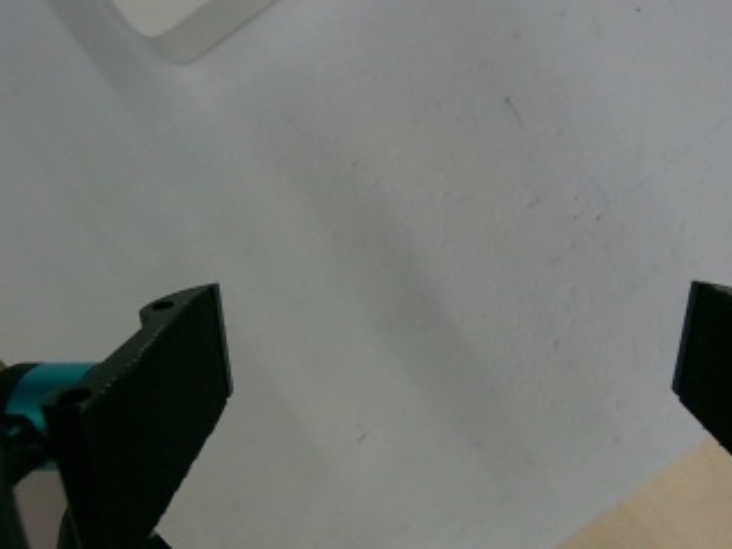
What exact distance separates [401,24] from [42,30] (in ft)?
0.464

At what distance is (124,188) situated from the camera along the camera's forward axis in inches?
8.22

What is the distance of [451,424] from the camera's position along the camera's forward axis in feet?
0.727

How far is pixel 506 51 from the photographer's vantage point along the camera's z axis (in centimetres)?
20.5

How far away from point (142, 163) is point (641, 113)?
0.696 ft

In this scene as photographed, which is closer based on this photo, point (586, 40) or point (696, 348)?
point (696, 348)

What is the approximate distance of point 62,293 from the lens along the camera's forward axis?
0.699ft

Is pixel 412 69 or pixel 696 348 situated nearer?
pixel 696 348

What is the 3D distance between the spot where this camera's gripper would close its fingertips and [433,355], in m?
0.112

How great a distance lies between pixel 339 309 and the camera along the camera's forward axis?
0.215 meters

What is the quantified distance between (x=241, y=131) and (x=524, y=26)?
0.126m

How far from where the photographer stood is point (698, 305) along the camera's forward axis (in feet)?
0.292

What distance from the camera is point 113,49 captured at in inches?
7.99

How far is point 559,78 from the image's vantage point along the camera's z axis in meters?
0.206

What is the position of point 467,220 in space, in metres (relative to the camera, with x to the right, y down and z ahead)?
(0.044, -0.023, 0.212)

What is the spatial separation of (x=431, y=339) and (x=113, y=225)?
0.141 metres

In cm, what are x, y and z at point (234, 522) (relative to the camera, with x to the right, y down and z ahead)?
(-5.8, 11.1, 22.5)

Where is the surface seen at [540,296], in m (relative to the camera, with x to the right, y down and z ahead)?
(0.078, 0.010, 0.216)

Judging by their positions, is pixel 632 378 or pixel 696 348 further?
pixel 632 378

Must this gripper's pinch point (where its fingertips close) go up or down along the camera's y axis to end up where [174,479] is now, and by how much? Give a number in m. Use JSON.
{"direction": "down", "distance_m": 0.027}

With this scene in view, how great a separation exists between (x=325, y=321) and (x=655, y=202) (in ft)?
0.508

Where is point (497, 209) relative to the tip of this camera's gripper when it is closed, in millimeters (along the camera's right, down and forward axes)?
(41, -35, 100)

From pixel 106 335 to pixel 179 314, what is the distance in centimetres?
15.1

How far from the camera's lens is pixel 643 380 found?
0.725 feet

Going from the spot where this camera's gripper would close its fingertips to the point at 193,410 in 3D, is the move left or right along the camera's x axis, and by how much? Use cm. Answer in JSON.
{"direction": "left", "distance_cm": 4.6}
